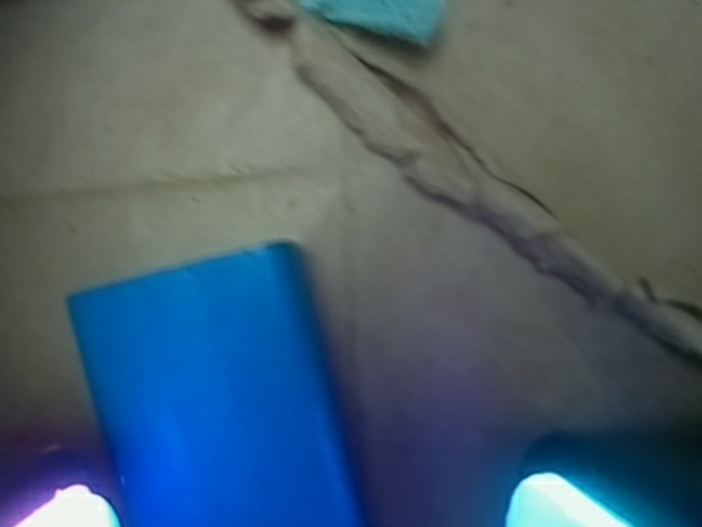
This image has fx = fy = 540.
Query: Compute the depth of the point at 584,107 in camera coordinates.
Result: around 8.6 centimetres
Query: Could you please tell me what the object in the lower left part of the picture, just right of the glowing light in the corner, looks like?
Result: A blue rectangular block
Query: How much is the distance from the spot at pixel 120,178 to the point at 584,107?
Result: around 7.4 centimetres
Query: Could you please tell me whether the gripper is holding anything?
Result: No, the gripper does not appear to be holding anything.
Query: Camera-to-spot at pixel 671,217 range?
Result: around 8.6 centimetres
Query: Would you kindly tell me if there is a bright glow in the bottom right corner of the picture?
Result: Yes, there is a bright glow in the bottom right corner.
